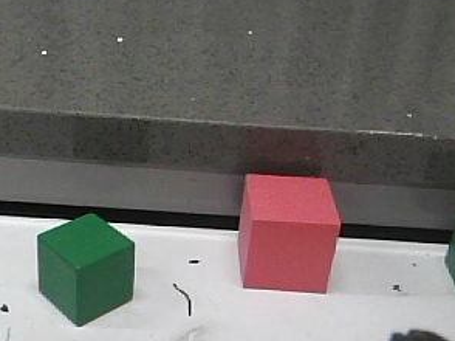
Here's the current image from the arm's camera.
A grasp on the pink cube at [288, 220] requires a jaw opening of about 6.8 cm.
